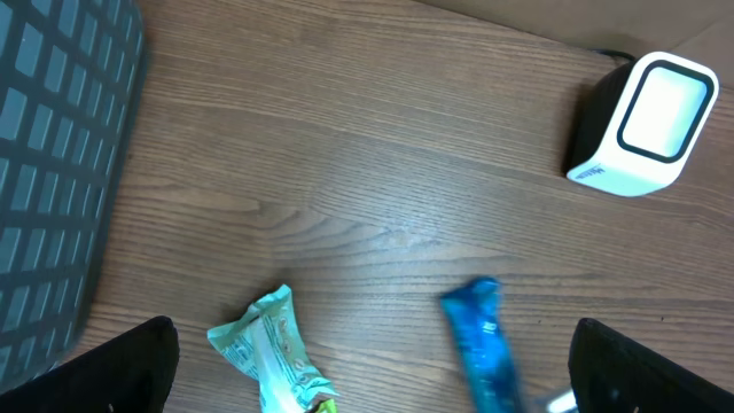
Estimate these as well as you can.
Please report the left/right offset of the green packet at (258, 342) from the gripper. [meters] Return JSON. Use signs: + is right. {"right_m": -0.092}
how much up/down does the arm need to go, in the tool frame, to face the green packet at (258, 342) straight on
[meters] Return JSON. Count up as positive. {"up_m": -0.167}
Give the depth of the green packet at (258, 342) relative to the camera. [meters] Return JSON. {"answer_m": 0.312}
